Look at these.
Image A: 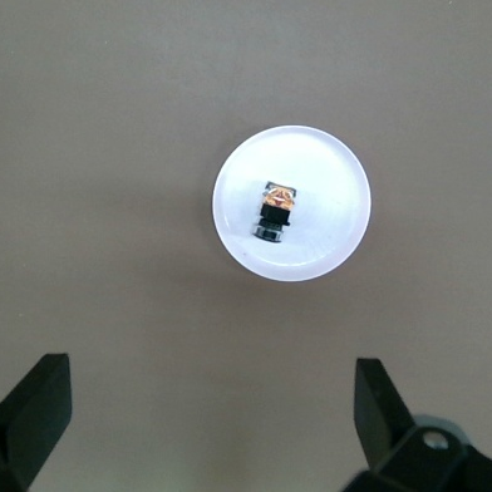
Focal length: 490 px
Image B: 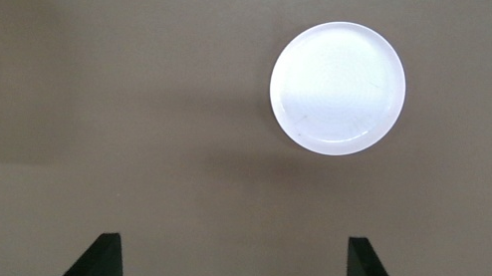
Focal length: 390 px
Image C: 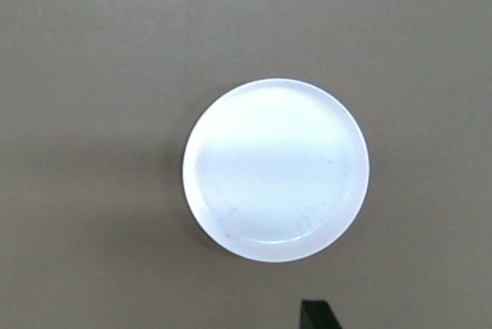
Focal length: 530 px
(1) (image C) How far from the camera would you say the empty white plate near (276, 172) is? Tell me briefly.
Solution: 54.4 cm, roughly.
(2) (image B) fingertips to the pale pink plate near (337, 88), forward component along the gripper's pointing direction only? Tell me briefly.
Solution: Approx. 38.5 cm.
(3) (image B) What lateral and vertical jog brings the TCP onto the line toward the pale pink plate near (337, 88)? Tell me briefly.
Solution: Approximately 11.9 cm right and 3.9 cm up.
